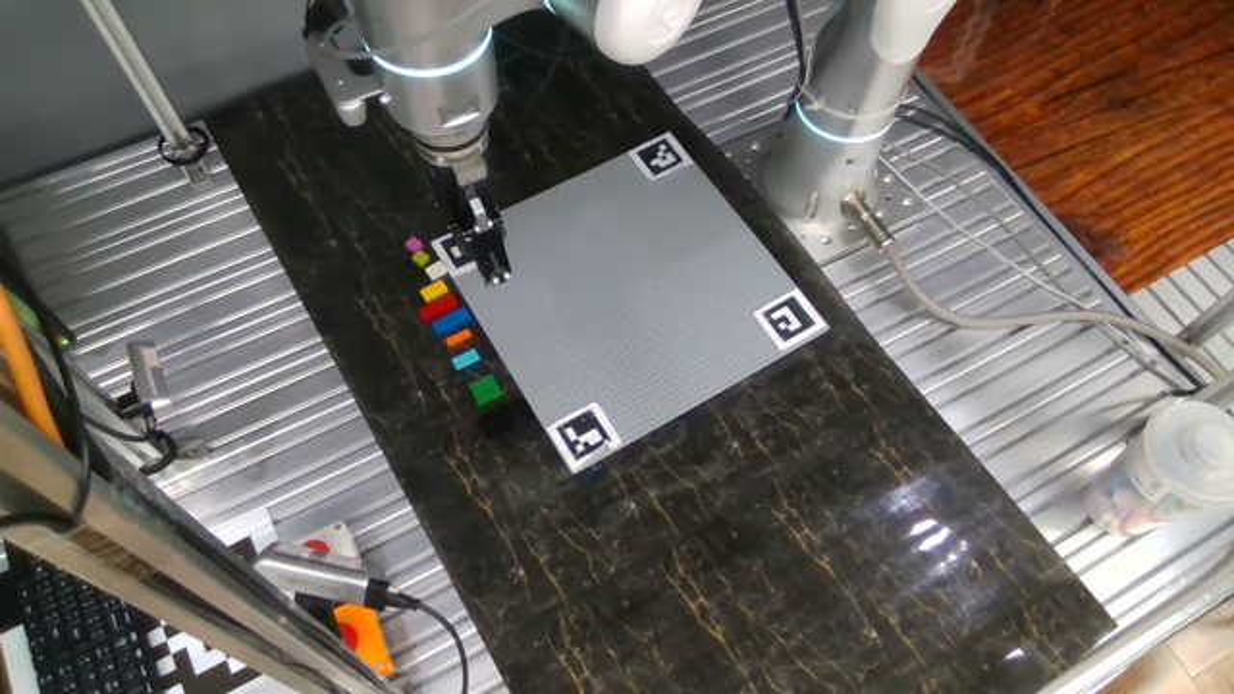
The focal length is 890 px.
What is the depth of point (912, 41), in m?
0.949
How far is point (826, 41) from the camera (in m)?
0.997
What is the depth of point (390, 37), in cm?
64.9
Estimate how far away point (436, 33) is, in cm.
64.8
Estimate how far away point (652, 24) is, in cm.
63.0
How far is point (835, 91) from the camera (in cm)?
102.2
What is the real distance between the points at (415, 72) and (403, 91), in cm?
2.1
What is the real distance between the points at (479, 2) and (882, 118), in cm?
57.8
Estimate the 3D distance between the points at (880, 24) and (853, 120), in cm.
15.2
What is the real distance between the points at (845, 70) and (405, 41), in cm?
54.1
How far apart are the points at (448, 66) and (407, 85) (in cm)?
4.3
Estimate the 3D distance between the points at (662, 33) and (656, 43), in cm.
0.8
